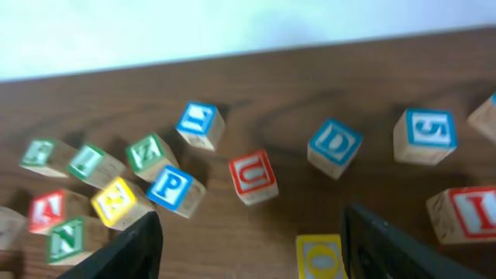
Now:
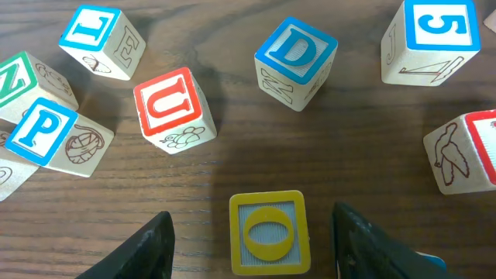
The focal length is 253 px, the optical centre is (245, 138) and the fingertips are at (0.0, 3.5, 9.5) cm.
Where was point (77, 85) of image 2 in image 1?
[178, 151]
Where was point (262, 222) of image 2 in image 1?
[318, 255]
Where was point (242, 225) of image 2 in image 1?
[305, 256]
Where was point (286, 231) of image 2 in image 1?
[333, 261]
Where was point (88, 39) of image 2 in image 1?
[196, 126]
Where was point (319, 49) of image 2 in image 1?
[350, 142]
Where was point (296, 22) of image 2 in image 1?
[334, 123]
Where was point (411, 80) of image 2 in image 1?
[415, 160]
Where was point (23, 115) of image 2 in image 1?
[156, 176]
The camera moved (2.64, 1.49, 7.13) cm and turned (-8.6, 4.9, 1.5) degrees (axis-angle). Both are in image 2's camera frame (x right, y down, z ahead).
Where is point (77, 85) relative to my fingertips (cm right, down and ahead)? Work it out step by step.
Same point in image 1: (178, 151)
Lens distortion: small
With the camera's turn undone = (178, 151) rotated by (8.6, -4.9, -1.5) degrees = (154, 115)
Parallax in x = 154 − 77 = 77 px
Pixels from centre = 154 − 245 = -91 px
Depth = (focal length × move right − pixels from centre × move ahead) / parallax = (253 × 2.64 − (-91) × 7.13) / 77 = (667.92 − (-648.83)) / 77 = 1316.75 / 77 = 17.1 cm
Right of the camera = (x − centre x) × depth / focal length = (77 − 245) × 17.1 / 253 = -11.4 cm
Down from the camera = (y − centre y) × depth / focal length = (85 − 138) × 17.1 / 253 = -3.6 cm
Offset = (right, down, depth) − fingertips = (-11.4, -3.6, 17.1) − (0.0, 3.5, 9.5) = (-11.4, -7.1, 7.6) cm
If I closed now, would that point be between the fingertips? no
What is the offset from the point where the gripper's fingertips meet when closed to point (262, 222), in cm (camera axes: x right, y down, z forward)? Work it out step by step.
Same point in image 1: (318, 255)
Lens distortion: small
With the camera's turn undone = (318, 255) rotated by (8.6, -4.9, -1.5) degrees = (294, 208)
Parallax in x = 294 − 262 = 32 px
Pixels from centre = 294 − 245 = 49 px
Depth = (focal length × move right − pixels from centre × move ahead) / parallax = (253 × 2.64 − 49 × 7.13) / 32 = (667.92 − 349.37) / 32 = 318.55 / 32 = 10.0 cm
Right of the camera = (x − centre x) × depth / focal length = (262 − 245) × 10.0 / 253 = 0.7 cm
Down from the camera = (y − centre y) × depth / focal length = (222 − 138) × 10.0 / 253 = 3.3 cm
Offset = (right, down, depth) − fingertips = (0.7, 3.3, 10.0) − (0.0, 3.5, 9.5) = (0.7, -0.2, 0.5) cm
If I closed now, would that point be between the fingertips? maybe
